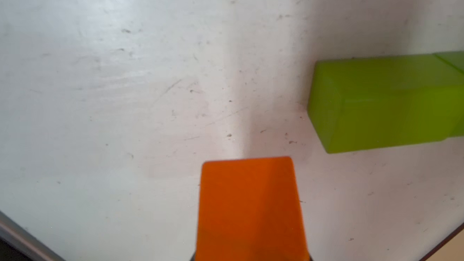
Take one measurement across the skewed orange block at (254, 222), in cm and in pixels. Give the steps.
Actual span: about 3.1 cm
Opposite edges: (198, 226), (302, 219)
Span in the image = sqrt((302 - 198)^2 + (226 - 219)^2) = 104 px
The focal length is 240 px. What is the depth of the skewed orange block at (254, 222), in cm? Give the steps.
Depth = focal length * actual span / span in the image = 240 * 3.1 / 104 = 7.2 cm
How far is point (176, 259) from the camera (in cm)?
21.3
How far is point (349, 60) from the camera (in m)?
0.11
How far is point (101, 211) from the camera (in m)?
0.16
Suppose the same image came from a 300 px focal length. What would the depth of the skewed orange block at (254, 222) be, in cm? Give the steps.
Depth = focal length * actual span / span in the image = 300 * 3.1 / 104 = 8.9 cm
